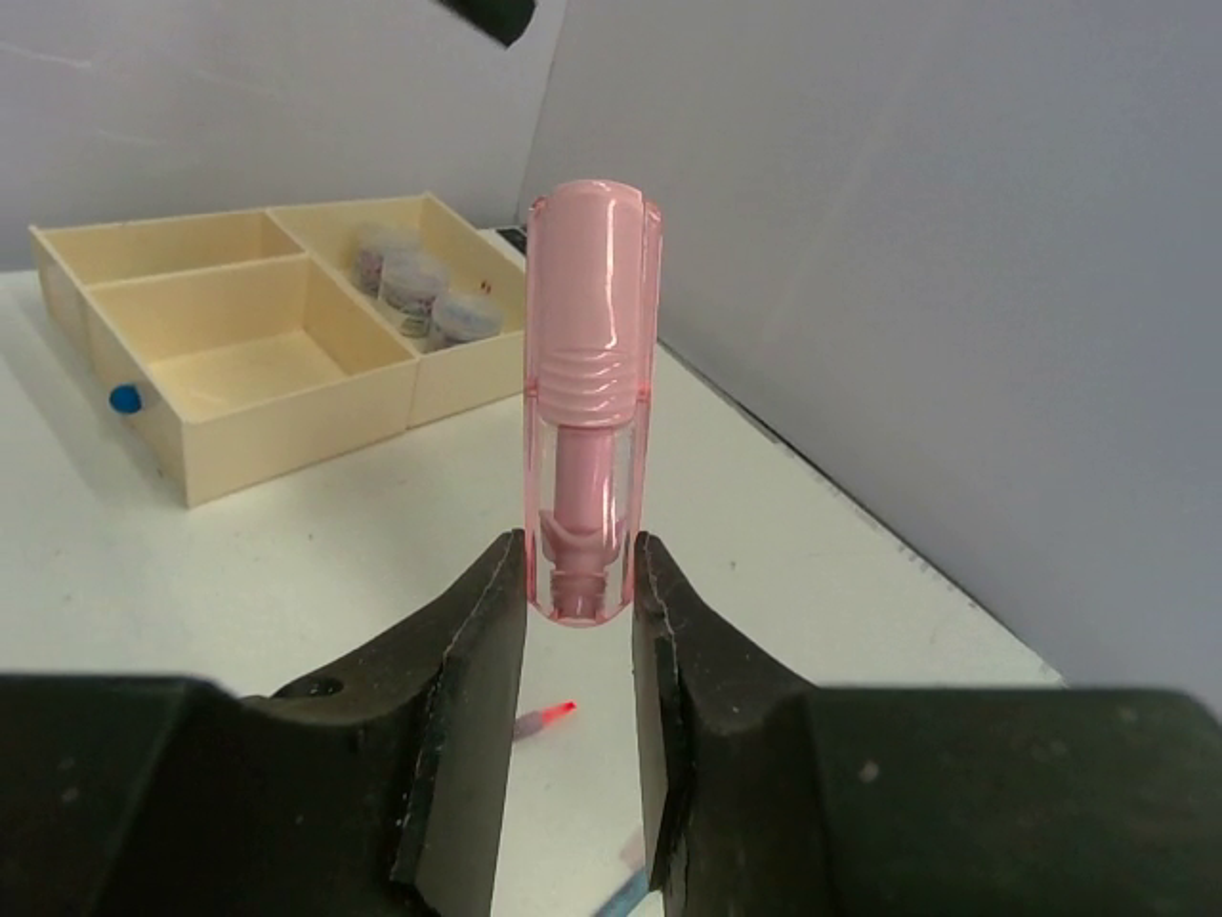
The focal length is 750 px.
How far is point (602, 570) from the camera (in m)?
0.14
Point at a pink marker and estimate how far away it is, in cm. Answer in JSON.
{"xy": [596, 230], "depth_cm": 14.1}
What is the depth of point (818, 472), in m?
0.73
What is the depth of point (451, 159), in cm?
83.2
